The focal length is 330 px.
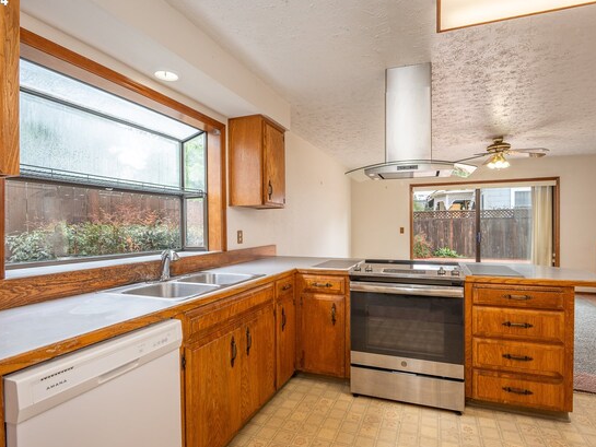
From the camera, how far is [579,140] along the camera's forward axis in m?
4.16

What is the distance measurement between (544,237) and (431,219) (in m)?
1.79

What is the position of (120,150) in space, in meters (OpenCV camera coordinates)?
(-1.12, -0.47, 2.17)

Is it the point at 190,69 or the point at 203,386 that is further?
the point at 190,69

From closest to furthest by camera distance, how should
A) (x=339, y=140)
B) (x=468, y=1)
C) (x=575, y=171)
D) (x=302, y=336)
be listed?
1. (x=468, y=1)
2. (x=302, y=336)
3. (x=339, y=140)
4. (x=575, y=171)

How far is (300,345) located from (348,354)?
366 millimetres

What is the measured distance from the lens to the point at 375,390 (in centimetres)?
222

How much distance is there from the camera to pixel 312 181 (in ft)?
14.8

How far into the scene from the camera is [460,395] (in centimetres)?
203

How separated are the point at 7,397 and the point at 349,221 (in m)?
5.94

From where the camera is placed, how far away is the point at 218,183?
2675mm

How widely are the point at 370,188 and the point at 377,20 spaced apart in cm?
481

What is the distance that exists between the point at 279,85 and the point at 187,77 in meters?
0.83

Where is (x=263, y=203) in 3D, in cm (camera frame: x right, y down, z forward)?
(-28, -16, 269)

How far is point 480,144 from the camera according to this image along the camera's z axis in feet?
14.4

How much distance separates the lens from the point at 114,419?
1079 millimetres

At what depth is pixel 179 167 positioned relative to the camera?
2.66m

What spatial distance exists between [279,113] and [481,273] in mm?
1980

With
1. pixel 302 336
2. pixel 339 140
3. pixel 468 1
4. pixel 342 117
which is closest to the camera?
pixel 468 1

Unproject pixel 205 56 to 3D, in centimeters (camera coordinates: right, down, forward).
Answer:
(-53, -96, 193)

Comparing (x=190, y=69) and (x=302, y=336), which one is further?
(x=302, y=336)

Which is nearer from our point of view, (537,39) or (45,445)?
(45,445)

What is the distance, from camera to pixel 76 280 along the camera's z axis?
63.0 inches
